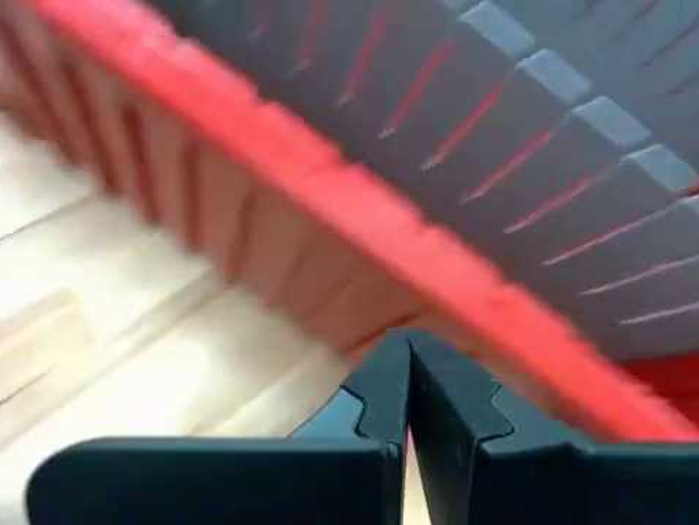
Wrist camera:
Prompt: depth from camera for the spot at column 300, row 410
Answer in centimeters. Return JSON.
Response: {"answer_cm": 31.5}

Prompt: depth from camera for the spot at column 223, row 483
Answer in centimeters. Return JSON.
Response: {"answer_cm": 3.5}

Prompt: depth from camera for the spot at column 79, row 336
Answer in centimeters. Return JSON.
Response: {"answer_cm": 29.4}

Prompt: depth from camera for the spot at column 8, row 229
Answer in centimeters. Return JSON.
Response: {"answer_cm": 30.2}

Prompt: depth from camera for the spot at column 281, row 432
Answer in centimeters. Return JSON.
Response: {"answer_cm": 30.7}

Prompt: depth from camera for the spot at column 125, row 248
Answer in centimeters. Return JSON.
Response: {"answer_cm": 31.9}

